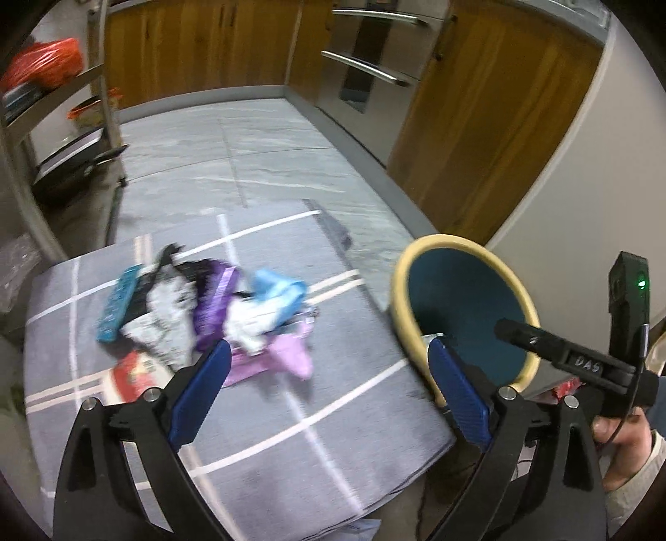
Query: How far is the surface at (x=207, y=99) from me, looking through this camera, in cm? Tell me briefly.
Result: In this image, the depth of the surface at (x=207, y=99) is roughly 112.2 centimetres.
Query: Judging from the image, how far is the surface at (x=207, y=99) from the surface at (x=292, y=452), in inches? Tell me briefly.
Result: The distance of the surface at (x=207, y=99) from the surface at (x=292, y=452) is about 65.2 inches.
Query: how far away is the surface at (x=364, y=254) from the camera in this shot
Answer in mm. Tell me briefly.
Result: From where the picture was taken, the surface at (x=364, y=254) is about 673 millimetres away.
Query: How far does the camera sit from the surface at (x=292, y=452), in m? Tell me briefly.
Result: The depth of the surface at (x=292, y=452) is 0.193 metres.
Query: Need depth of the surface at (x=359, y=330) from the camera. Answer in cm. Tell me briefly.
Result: The depth of the surface at (x=359, y=330) is 28.3 centimetres.
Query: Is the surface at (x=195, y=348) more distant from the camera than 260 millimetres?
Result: No
